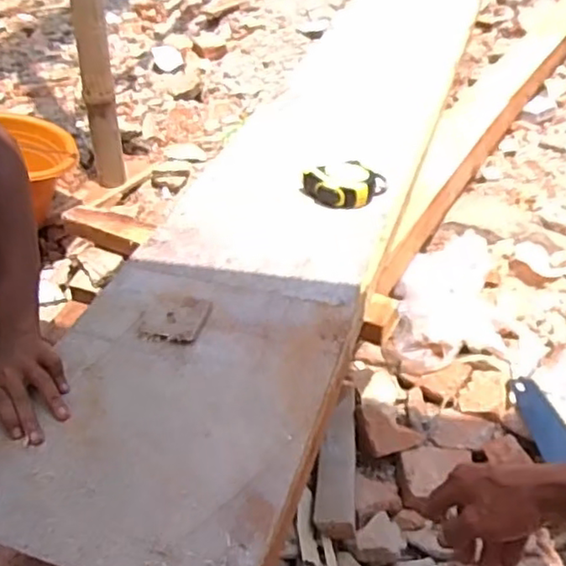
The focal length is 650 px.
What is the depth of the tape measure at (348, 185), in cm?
100.2
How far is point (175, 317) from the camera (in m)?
0.80
